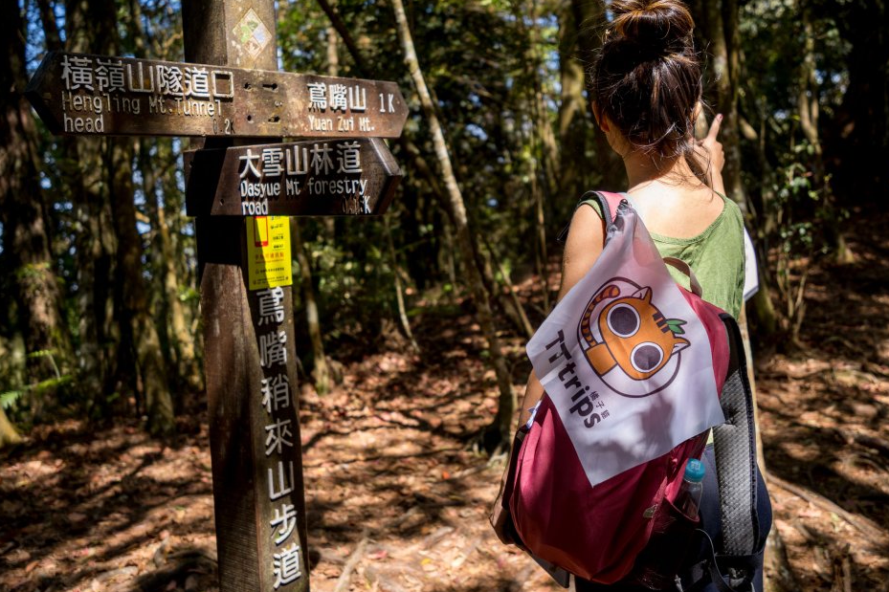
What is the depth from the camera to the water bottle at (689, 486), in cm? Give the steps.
Edges: (695, 458), (686, 518)
Real span across the line of sight ~ 12.4 cm
Span in the image = sqrt((695 - 686)**2 + (518 - 458)**2) = 61 px
Focal length ~ 760 px
Distance = focal length * real span / span in the image = 760 * 12.4 / 61 = 154.5 cm
